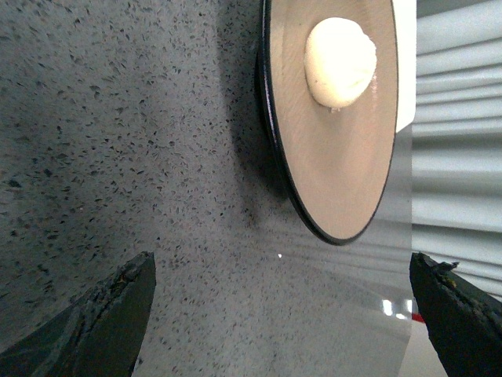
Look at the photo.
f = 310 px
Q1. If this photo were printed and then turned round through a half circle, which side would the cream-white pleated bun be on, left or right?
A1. Left

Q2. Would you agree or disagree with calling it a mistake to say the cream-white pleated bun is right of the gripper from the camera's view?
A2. Disagree

